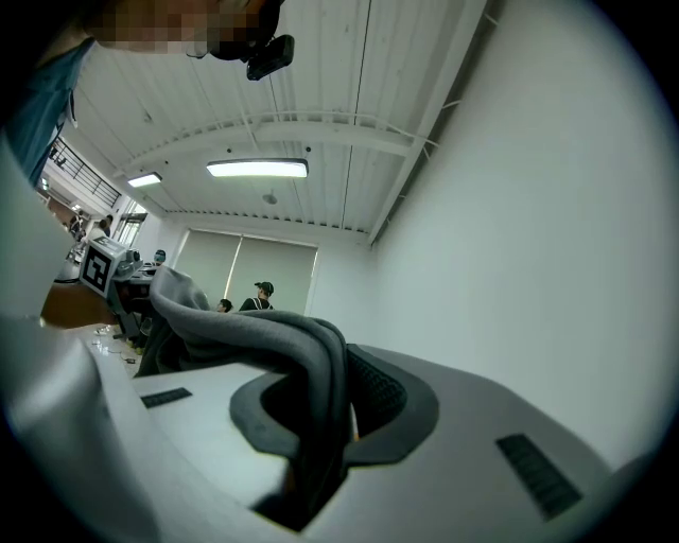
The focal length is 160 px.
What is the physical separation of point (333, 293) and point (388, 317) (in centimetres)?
114.6

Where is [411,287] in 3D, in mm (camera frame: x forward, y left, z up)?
(1261, -565, -187)

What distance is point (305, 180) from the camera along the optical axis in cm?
183.7

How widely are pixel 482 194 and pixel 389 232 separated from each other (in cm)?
155.5

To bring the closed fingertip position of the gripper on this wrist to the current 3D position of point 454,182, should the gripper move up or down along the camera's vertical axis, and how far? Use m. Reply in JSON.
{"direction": "up", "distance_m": 0.551}

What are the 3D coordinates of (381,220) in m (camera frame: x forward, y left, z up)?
(2.057, -0.512, 0.604)

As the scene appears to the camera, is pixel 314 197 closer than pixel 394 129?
No

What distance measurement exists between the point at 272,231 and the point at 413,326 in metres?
2.767

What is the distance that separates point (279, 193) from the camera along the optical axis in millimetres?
2116

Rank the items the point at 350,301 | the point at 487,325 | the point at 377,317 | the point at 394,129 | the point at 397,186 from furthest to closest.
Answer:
the point at 350,301 → the point at 377,317 → the point at 397,186 → the point at 394,129 → the point at 487,325

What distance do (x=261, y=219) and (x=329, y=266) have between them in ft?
5.330

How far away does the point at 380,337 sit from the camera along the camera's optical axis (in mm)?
1778

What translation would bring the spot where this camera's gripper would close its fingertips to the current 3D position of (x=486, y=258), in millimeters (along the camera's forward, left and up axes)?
(437, -613, 83)

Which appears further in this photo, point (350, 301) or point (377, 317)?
point (350, 301)

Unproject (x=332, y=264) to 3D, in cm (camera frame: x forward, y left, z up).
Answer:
(273.5, 17.6, 1.5)

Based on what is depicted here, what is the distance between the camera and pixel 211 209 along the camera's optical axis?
2.655 m

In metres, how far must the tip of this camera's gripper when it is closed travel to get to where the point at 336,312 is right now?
2.493

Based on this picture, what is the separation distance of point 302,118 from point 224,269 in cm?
291.4

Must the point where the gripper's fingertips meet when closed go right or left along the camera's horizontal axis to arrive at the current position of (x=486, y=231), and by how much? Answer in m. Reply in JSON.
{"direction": "right", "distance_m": 0.631}

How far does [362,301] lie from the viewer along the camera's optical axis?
2547 millimetres

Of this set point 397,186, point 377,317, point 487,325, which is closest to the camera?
point 487,325

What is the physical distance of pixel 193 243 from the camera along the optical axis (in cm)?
282.1

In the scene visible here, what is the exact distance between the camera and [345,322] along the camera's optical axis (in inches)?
96.25

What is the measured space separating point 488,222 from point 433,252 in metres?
0.471

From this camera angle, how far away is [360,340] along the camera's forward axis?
2358mm

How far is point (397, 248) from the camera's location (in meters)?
1.756

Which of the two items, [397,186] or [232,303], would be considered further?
[232,303]
